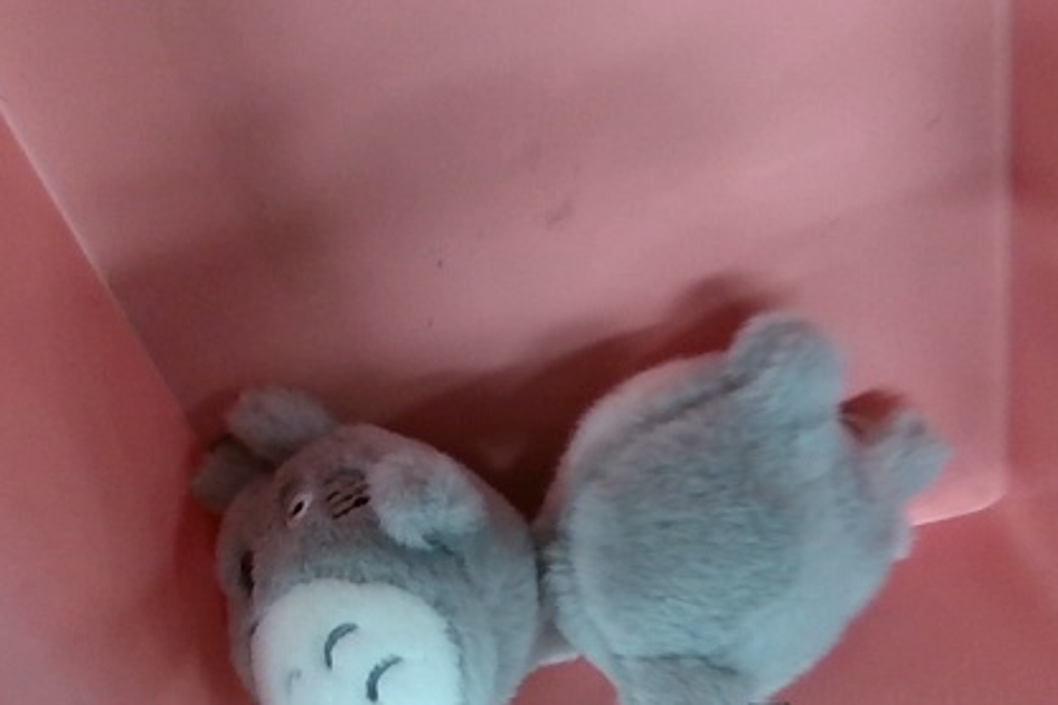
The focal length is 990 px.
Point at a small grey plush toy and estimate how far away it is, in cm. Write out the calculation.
Pixel: (721, 526)
Endpoints: (619, 698), (827, 344)
Span in the image = sqrt((827 - 619)^2 + (698 - 344)^2) = 411 px
Real span: about 8.9 cm
Distance = focal length * real span / span in the image = 990 * 8.9 / 411 = 21.4 cm
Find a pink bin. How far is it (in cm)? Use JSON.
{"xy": [422, 90], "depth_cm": 21.5}
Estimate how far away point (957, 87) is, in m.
0.22
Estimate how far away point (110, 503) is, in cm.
23.2
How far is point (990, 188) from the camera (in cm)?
23.1
